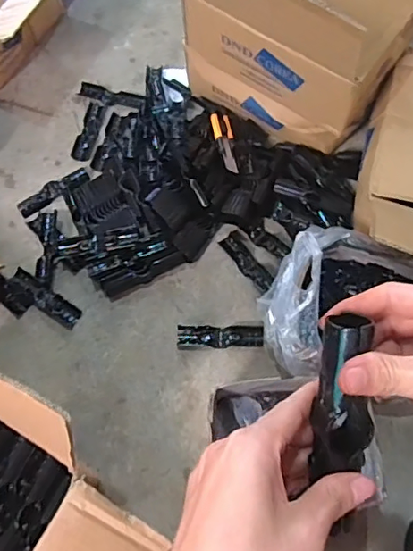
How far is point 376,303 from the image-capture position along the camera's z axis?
0.342 metres

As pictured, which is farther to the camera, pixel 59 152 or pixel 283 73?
pixel 59 152

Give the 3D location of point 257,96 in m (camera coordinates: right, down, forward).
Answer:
(0.083, -0.297, 0.858)

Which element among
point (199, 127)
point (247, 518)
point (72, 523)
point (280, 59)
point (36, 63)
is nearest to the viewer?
point (247, 518)

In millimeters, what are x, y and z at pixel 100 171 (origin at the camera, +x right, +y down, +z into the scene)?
(-186, -185, 938)

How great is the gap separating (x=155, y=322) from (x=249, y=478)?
0.565 m

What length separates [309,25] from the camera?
62.7cm

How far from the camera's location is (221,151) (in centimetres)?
87.8

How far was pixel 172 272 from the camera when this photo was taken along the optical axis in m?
0.879

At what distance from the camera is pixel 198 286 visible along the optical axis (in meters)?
0.870

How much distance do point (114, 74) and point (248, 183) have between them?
40.5cm

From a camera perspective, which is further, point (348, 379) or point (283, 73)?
point (283, 73)

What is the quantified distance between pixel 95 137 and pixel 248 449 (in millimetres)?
797

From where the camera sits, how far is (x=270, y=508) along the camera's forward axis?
0.952ft

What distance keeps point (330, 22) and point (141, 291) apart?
0.486 metres

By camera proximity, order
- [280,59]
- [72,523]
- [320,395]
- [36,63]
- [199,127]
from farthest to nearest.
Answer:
1. [36,63]
2. [199,127]
3. [280,59]
4. [72,523]
5. [320,395]

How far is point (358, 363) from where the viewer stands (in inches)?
12.19

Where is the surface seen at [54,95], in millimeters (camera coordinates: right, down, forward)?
(-298, -355, 1038)

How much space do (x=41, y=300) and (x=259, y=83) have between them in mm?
487

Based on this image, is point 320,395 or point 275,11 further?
point 275,11

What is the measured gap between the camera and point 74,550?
626 millimetres

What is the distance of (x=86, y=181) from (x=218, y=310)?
0.323 m

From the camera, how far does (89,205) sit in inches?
35.61
